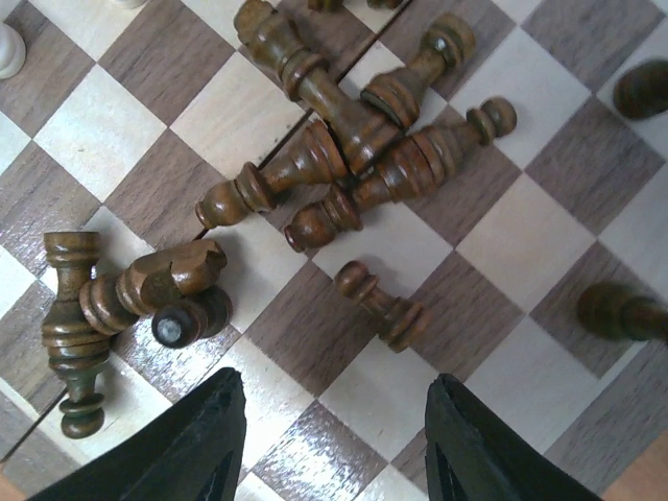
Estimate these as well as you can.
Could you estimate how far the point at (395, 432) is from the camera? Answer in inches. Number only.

4.9

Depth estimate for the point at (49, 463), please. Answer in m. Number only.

0.125

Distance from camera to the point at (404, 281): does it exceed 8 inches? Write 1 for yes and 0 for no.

0

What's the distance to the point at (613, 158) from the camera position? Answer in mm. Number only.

119

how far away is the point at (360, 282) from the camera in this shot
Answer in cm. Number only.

11.3

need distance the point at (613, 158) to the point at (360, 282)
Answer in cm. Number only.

8.4

